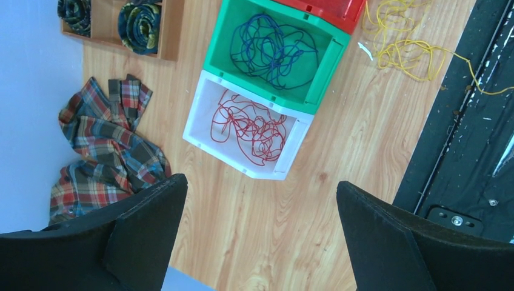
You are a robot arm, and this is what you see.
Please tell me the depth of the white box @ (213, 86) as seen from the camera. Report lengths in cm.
From where the picture was taken, the white box @ (213, 86) is about 42.3 centimeters away.

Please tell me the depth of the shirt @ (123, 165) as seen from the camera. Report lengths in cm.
From where the picture was taken, the shirt @ (123, 165) is about 58.2 centimeters away.

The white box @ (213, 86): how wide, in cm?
Side to side, the width of the white box @ (213, 86) is about 11.8 centimeters.

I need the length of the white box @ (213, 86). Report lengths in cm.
The maximum extent of the white box @ (213, 86) is roughly 18.4 centimeters.

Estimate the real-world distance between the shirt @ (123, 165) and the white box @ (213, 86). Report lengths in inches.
The shirt @ (123, 165) and the white box @ (213, 86) are 12.2 inches apart.

